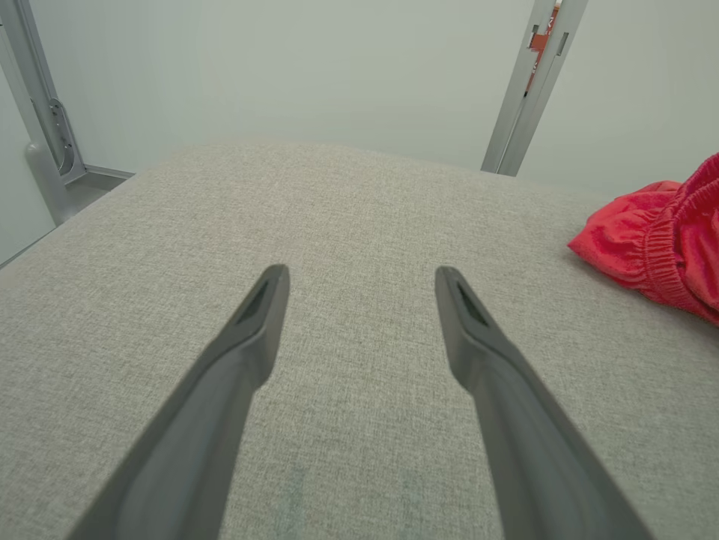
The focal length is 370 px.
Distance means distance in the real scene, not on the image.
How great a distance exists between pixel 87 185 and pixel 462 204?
1.002 metres

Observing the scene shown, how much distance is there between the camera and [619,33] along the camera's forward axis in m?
0.556

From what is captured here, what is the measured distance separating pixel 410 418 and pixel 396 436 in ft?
0.039

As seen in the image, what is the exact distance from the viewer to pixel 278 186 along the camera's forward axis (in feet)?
1.102

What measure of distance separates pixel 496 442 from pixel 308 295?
6.95 inches

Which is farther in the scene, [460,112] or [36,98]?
[36,98]

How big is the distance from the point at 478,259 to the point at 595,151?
0.564 meters

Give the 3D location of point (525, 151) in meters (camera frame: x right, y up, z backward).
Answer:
(0.314, 0.226, -0.693)

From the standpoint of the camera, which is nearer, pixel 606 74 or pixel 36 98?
pixel 606 74

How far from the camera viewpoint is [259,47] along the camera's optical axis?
25.95 inches

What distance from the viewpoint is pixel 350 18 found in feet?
1.993

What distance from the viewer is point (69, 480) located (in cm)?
15.0

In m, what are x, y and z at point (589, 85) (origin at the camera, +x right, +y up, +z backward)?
(0.388, 0.311, -0.608)

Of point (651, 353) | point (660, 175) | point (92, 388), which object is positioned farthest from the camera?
point (660, 175)

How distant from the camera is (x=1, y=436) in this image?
0.158 metres

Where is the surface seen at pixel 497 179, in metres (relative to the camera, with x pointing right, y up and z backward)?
(0.153, 0.101, -0.407)

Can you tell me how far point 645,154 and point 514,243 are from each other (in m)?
0.565

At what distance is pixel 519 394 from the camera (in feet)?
0.218

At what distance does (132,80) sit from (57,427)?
82.1 cm

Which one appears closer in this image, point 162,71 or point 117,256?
point 117,256

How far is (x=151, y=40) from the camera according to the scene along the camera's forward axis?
68.1 centimetres

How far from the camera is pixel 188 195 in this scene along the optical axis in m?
0.316

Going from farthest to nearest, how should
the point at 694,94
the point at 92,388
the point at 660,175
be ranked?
1. the point at 660,175
2. the point at 694,94
3. the point at 92,388
